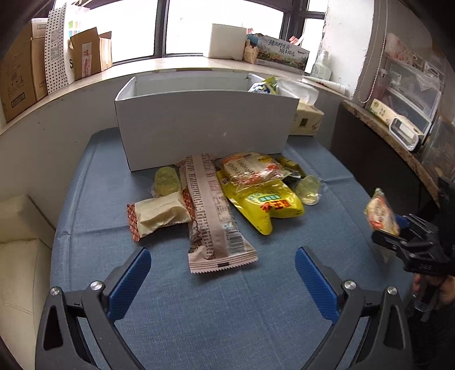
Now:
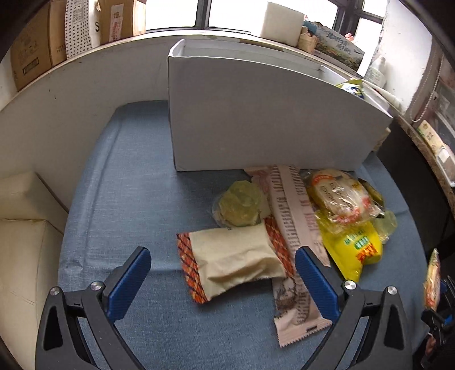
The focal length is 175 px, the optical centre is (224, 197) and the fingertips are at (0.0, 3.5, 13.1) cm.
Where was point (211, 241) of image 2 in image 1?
[145, 204]
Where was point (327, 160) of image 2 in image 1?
[245, 147]
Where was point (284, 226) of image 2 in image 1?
[191, 190]
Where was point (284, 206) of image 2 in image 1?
[193, 178]
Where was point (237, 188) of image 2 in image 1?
[161, 172]
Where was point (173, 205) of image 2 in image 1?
[128, 191]
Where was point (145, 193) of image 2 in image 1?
[110, 187]
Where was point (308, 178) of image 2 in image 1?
[221, 160]
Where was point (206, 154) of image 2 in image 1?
[147, 157]
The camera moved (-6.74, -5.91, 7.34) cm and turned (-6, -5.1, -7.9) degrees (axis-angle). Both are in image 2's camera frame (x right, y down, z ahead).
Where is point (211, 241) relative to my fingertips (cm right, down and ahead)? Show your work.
Match in image 1: (145, 204)
Lens distortion: small
Corrected for the turn = (145, 204) rotated by (6, 5.1, 7.9) degrees = (164, 176)
Disparity in y = 176 − 241 = -65 px
Pixels from centre = 176 − 197 = -21 px
Depth = (focal length × move down − pixels from centre × move ahead) ÷ disparity = (175 × (-5.91) − (-21) × 7.34) ÷ (-65) = (-1034.25 − (-154.14)) ÷ (-65) = -880.11 ÷ (-65) = 13.5 cm
Right of the camera = (x − centre x) × depth ÷ focal length = (211 − 224) × 13.5 ÷ 175 = -1.0 cm
Down from the camera = (y − centre y) × depth ÷ focal length = (241 − 197) × 13.5 ÷ 175 = 3.4 cm
Offset = (right, down, depth) − fingertips = (-1.0, 3.4, 13.5) − (0.0, 3.5, 13.1) = (-1.0, -0.1, 0.4) cm
Between the fingers? yes
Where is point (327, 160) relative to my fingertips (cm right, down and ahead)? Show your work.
Match in image 1: (245, 147)
Lens distortion: too large to triangulate
Depth ≈ 20.5 cm
Right of the camera ≈ 14.0 cm
Down from the camera ≈ -4.9 cm
Offset = (right, down, depth) − fingertips = (14.0, -4.9, 20.5) − (0.0, 3.5, 13.1) = (14.0, -8.4, 7.4) cm
Between the fingers? no
